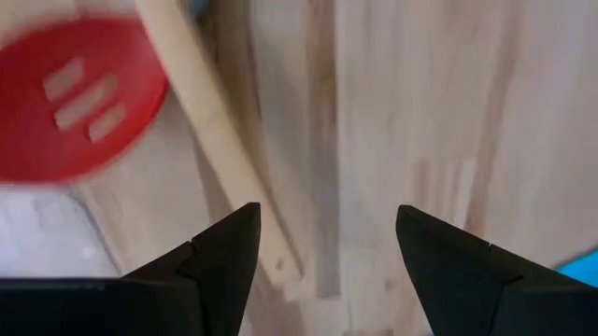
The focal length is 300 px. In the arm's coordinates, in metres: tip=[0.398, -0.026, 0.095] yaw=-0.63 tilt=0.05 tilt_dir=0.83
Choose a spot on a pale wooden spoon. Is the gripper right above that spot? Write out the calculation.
Pale wooden spoon: at (220, 140)
Where the gripper would land: (317, 162)
Gap right in the image ≈ -0.051 m
Gap up in the image ≈ 0.021 m
Image right, in the arm's axes = (cos(yaw), sin(yaw)) = (cos(-0.63), sin(-0.63)) = (0.808, -0.589)
Image up, in the arm's axes = (-sin(yaw), cos(yaw)) = (0.589, 0.808)
Move = gap right × image right + gap up × image up = -0.051 × (0.808, -0.589) + 0.021 × (0.589, 0.808) = (-0.029, 0.047) m
New position = tip + move = (0.398, -0.026) + (-0.029, 0.047) = (0.369, 0.021) m
Distance to move = √((-0.029)² + 0.047²) = 0.055 m
Lined up (within 0.02 m)? 0.055 ≥ 0.02, so no
